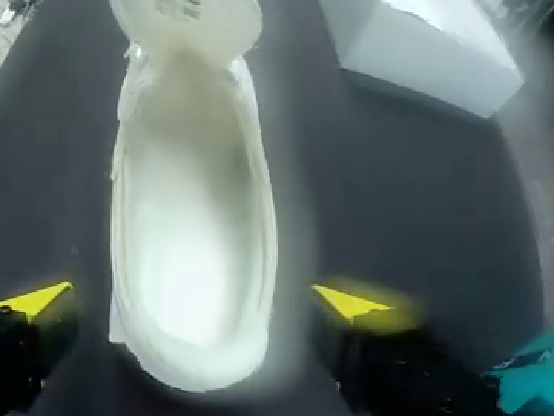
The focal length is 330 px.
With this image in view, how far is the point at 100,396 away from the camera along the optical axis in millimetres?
163

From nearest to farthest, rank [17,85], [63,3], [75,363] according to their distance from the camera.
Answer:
[75,363] < [17,85] < [63,3]

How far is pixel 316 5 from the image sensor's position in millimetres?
388

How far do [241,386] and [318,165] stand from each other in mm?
186

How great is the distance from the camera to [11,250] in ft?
0.559

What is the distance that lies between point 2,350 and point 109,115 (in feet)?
0.740

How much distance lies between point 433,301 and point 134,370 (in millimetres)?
257

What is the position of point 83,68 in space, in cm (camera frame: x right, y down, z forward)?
(-17.4, -12.9, 23.9)

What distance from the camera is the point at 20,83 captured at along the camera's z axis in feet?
0.696

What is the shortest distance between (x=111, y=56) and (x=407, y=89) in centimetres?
34.8

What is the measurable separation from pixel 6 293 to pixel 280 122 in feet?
0.862

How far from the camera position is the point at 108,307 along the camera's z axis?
0.609 ft

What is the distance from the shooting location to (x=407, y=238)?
286mm

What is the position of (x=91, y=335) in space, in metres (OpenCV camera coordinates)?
(-0.115, 0.088, 0.175)

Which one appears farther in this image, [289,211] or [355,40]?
[355,40]

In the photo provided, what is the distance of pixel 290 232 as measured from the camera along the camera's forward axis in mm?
249

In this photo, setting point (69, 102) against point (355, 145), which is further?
point (355, 145)

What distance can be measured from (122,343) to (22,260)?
0.092 meters

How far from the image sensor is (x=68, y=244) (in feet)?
0.619

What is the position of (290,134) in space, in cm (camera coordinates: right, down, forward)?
(1.3, -6.4, 28.3)

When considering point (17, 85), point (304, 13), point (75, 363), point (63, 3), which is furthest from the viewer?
point (304, 13)

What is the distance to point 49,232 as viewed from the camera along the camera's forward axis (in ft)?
0.611
